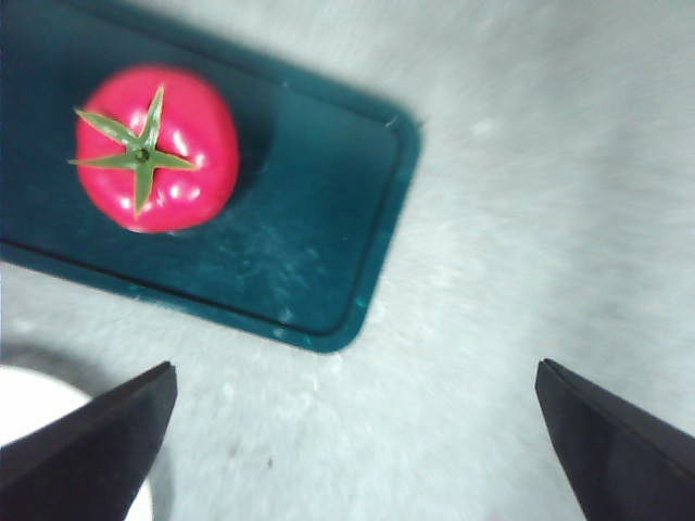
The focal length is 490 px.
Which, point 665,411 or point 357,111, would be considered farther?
point 665,411

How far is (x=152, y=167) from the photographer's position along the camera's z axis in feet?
0.77

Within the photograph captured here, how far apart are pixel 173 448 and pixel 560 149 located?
0.32 metres

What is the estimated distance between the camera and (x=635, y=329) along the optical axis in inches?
13.78

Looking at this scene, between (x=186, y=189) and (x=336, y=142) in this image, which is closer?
(x=186, y=189)

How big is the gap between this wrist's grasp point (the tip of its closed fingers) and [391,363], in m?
0.21

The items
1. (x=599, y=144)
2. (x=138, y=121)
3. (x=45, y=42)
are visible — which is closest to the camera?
(x=138, y=121)

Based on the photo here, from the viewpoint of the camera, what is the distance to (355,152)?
1.018 ft

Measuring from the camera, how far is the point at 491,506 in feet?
1.11

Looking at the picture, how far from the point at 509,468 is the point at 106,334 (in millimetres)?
279

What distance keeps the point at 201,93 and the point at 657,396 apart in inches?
14.29

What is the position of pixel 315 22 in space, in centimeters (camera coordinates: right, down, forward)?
(-2.5, -14.7, 30.5)

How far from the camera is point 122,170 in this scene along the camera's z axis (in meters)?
0.23

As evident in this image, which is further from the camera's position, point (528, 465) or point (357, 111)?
point (528, 465)

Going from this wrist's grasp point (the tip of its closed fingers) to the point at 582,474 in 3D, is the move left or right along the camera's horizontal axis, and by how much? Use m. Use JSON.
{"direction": "right", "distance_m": 0.046}

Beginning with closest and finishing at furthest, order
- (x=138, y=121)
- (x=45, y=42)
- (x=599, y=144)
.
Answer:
(x=138, y=121) < (x=45, y=42) < (x=599, y=144)

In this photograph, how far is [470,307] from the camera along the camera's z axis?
0.33 meters

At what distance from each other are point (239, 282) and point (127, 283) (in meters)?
0.07

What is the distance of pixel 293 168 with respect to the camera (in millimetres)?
306

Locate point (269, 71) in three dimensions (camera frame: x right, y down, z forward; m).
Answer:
(-0.053, -0.115, 0.300)

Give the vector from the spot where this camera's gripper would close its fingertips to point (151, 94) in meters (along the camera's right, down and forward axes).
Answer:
(-0.097, -0.107, 0.108)

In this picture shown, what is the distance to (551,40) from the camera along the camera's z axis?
0.33m

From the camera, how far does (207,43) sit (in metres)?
0.29

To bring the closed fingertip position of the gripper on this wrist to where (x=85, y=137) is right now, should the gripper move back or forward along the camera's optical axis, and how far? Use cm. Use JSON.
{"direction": "forward", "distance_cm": 10.9}

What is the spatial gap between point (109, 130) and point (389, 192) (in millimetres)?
161

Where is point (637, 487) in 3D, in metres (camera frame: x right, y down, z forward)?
(0.049, 0.040, 0.085)

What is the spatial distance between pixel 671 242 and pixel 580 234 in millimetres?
70
